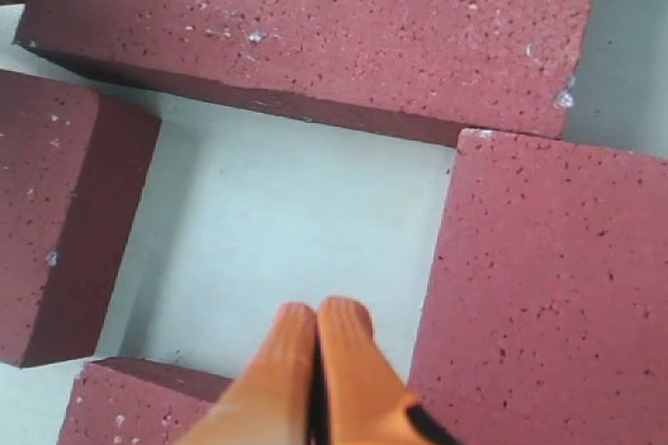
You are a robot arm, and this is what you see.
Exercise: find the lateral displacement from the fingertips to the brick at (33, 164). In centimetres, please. 12.4 centimetres to the left
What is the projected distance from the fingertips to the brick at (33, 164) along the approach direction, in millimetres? approximately 158 millimetres
